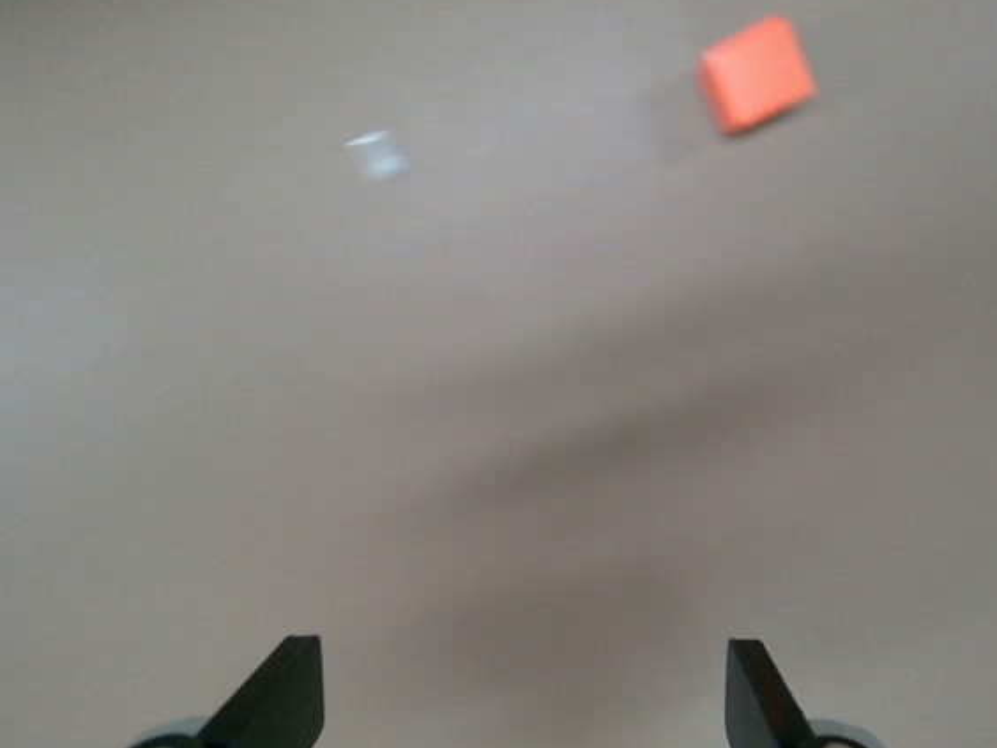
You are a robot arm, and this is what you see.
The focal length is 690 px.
Test: the block at (755, 75) width greater than 100 millimeters?
No

Find the depth of the block at (755, 75).
The block at (755, 75) appears at a camera distance of 427 millimeters.

